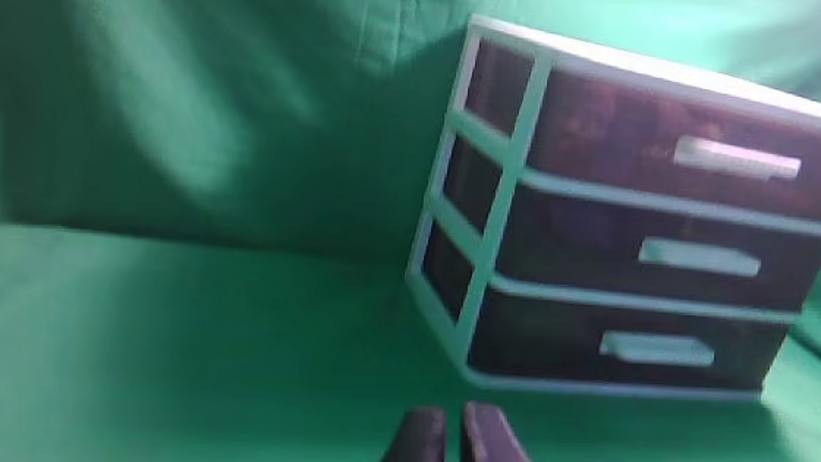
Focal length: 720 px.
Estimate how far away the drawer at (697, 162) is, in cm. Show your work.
Actual span ~ 7.8 cm
Opposite edges: (690, 199), (711, 104)
Span in pixels = sqrt((711 - 690)**2 + (199 - 104)**2) = 97 px
Distance = focal length * actual span / span in pixels = 720 * 7.8 / 97 = 57.9 cm
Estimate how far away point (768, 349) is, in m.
0.71
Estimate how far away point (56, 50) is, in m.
0.63
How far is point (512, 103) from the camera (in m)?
0.62
